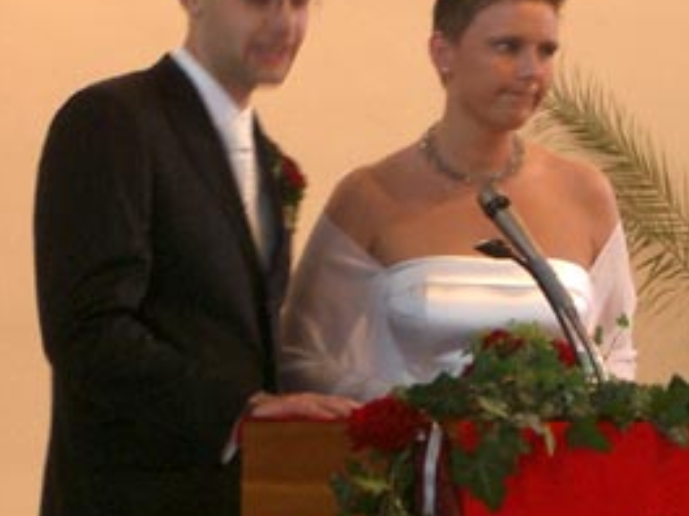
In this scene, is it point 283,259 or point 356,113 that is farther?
point 356,113

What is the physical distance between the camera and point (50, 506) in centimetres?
561

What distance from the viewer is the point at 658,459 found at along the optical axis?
16.7ft

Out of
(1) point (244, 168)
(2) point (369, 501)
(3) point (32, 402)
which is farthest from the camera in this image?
(3) point (32, 402)

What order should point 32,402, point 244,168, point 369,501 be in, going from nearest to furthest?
1. point 369,501
2. point 244,168
3. point 32,402

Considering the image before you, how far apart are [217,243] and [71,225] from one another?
22 centimetres

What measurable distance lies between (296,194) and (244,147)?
14 centimetres

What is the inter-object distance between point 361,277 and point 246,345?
0.56m

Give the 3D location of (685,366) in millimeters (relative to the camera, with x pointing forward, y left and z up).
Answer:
(14517, -1147, -365)

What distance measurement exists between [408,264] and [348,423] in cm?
120

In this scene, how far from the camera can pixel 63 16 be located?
1260cm

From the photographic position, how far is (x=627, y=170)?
14.0 meters

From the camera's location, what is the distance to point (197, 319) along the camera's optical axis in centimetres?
553

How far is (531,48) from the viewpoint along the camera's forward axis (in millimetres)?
5874

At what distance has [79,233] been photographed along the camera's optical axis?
541 centimetres

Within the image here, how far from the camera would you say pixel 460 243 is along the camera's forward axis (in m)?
6.11

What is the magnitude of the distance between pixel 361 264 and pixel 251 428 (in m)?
1.11

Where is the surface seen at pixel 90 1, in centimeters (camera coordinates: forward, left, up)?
(1267, 75, 75)

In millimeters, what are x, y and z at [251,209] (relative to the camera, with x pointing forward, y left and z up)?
(5717, 123, 64)

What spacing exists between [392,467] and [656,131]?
959cm

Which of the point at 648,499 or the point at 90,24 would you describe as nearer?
the point at 648,499

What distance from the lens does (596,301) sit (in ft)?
20.3
